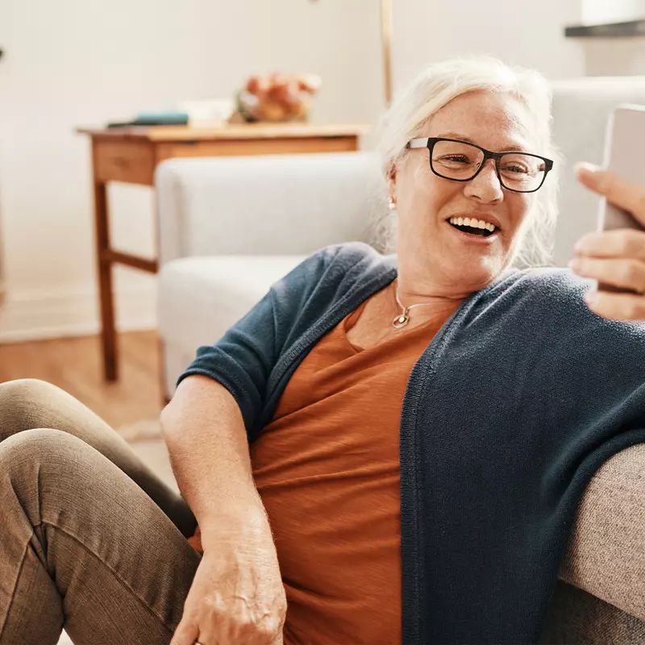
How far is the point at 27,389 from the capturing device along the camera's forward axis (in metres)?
1.18

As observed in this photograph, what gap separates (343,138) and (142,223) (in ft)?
4.48

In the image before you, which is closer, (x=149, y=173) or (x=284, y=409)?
(x=284, y=409)

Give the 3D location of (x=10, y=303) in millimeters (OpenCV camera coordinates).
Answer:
(-1231, -75, 3648)

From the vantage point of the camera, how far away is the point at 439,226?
3.68 ft

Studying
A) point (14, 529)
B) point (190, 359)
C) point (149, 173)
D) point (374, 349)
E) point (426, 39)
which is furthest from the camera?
point (426, 39)

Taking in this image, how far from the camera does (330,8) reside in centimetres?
400

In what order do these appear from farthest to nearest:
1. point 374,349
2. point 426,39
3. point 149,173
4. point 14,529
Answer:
1. point 426,39
2. point 149,173
3. point 374,349
4. point 14,529

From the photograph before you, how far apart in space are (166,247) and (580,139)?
42.5 inches

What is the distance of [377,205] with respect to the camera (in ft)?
5.11

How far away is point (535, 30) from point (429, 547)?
2261mm

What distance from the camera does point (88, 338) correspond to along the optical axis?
12.1ft

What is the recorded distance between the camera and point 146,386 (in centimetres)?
296

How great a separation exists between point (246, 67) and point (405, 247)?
2.93 metres

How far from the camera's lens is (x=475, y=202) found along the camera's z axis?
3.58 feet

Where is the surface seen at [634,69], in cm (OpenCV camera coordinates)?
(83, -67, 247)

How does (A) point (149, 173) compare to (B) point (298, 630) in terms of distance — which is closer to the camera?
(B) point (298, 630)

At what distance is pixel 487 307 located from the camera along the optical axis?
1056 mm

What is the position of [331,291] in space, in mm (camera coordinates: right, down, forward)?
(12, -41, 1229)

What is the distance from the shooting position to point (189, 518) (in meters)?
1.24

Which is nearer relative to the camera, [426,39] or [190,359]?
[190,359]

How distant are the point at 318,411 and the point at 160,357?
1.40 meters

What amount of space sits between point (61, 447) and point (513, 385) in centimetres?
48
